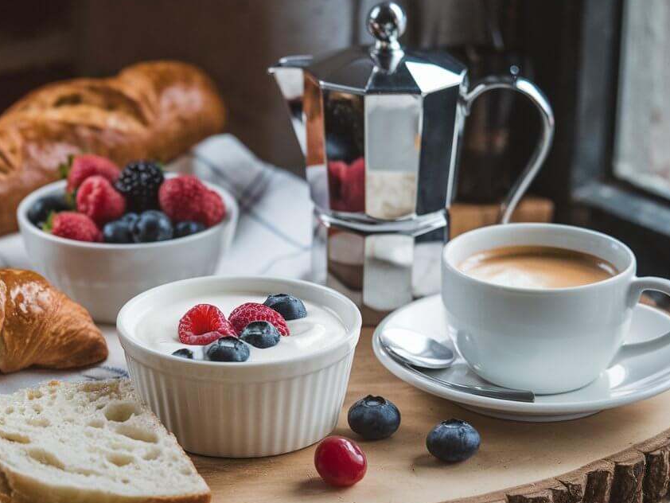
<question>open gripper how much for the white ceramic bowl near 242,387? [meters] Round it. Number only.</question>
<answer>0.09</answer>
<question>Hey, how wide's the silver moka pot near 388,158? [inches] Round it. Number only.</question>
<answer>6</answer>
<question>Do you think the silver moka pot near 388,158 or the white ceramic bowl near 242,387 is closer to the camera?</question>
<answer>white ceramic bowl</answer>
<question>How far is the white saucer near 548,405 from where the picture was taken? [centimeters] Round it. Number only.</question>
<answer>75</answer>
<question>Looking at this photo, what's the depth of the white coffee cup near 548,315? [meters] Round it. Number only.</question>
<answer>0.76</answer>
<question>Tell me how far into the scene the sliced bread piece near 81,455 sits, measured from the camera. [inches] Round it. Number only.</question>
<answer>29</answer>
